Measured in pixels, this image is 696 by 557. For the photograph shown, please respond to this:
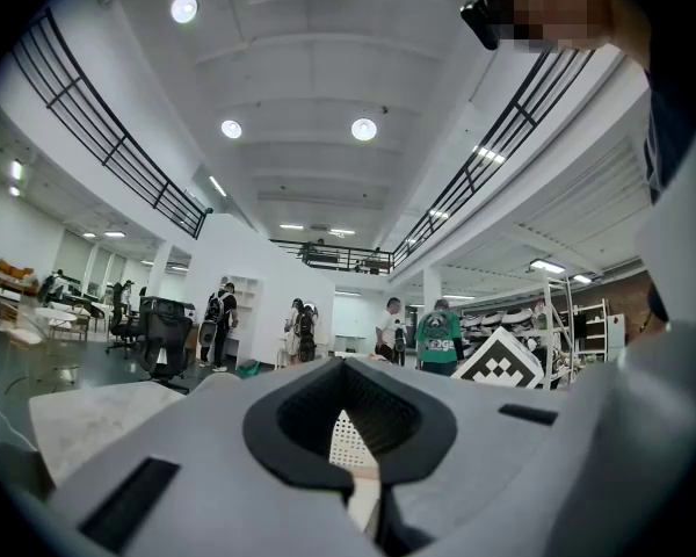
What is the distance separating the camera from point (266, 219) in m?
8.147

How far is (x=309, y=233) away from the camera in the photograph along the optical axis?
9.123m

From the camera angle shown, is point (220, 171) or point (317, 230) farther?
point (317, 230)

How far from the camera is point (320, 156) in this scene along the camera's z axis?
187.09 inches

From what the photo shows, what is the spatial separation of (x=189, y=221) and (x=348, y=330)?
18.992 ft

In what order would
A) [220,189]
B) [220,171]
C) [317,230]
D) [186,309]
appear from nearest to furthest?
[186,309] < [220,171] < [220,189] < [317,230]

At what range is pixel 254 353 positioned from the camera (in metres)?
3.306

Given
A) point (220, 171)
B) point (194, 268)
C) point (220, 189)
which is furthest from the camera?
point (220, 189)

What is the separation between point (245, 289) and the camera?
341.1cm

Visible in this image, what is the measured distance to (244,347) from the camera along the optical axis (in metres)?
3.031

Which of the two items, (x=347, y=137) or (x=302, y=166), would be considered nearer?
(x=347, y=137)

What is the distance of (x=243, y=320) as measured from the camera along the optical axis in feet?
10.711

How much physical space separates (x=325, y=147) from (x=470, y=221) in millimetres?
4593

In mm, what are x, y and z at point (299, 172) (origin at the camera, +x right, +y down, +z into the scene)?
(-1652, -3678, 5367)

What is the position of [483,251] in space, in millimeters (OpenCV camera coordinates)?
(2518, -499, 2786)

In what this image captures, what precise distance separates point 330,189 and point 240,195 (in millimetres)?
3321

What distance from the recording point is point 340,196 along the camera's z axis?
21.408ft

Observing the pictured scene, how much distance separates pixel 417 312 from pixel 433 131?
644.4 centimetres

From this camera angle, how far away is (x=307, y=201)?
6830 millimetres

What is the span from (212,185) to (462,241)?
771.6 centimetres

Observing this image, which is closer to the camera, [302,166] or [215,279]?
[215,279]

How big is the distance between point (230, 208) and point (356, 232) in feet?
20.239

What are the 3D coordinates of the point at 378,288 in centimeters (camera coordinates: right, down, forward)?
(99.1, 32.0, 558.1)
